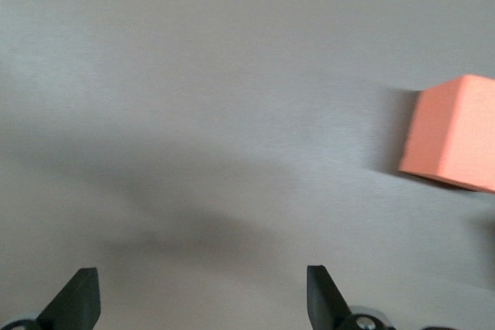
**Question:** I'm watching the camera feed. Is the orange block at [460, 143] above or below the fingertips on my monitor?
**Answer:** above

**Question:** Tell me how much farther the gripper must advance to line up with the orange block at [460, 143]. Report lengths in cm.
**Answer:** approx. 4.3cm

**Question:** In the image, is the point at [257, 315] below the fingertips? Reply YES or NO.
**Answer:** YES

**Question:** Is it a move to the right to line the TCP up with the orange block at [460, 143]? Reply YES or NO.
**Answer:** YES

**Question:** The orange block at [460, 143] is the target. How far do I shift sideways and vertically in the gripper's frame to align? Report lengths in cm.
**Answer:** right 14.6cm and up 5.5cm

